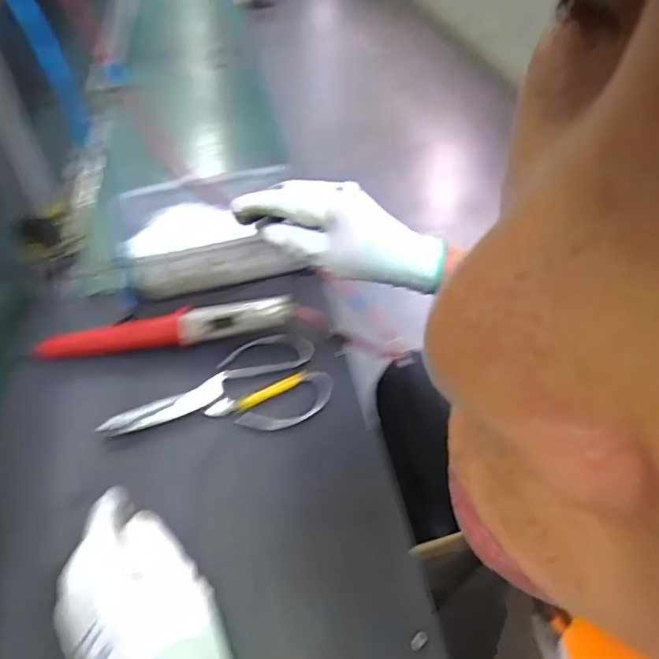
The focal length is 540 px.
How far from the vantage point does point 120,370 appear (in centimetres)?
53.8

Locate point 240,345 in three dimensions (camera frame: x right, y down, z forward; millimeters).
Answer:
(-93, 17, 562)

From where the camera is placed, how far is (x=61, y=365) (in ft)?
1.74

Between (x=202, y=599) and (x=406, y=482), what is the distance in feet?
1.49

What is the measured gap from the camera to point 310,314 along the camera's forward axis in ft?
1.87

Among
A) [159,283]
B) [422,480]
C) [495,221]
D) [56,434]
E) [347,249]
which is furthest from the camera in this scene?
[495,221]

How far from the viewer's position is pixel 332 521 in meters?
0.45

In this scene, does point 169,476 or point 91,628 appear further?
point 169,476

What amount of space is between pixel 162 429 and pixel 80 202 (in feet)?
1.46

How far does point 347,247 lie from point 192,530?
0.26 m

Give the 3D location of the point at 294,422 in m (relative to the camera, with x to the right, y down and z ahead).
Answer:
(-0.033, 0.087, 0.499)

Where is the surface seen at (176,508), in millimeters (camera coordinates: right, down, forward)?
(-123, 145, 433)

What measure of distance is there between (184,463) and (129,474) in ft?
0.15

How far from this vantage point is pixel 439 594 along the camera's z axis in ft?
1.63

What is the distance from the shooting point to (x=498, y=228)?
2563 mm

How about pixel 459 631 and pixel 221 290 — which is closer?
pixel 459 631

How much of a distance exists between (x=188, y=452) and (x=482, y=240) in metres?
2.32

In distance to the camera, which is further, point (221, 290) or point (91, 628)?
point (221, 290)

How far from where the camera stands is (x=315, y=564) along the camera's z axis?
0.43 metres

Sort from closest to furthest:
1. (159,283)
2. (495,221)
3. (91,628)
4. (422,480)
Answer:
(91,628)
(159,283)
(422,480)
(495,221)

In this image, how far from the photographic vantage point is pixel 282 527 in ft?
1.45

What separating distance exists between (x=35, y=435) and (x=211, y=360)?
17.4 cm

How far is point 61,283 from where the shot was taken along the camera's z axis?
63.2 cm
